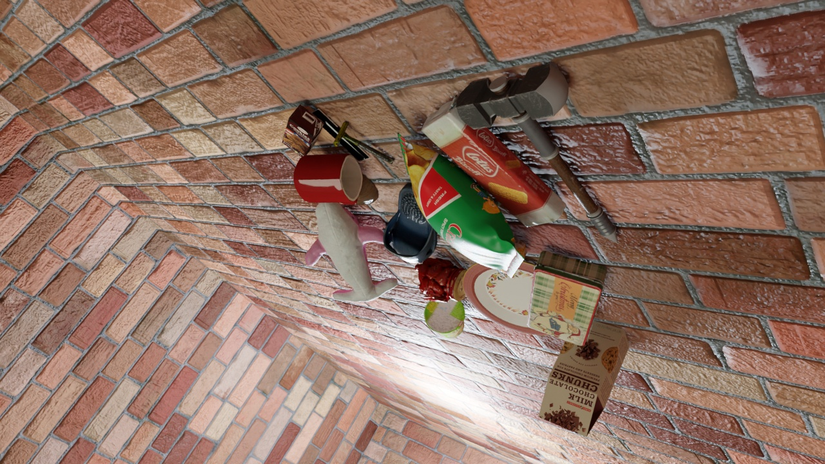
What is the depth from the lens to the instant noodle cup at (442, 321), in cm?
144.8
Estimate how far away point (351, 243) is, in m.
1.248
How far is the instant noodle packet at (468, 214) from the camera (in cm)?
91.3
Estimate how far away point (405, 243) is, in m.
1.286
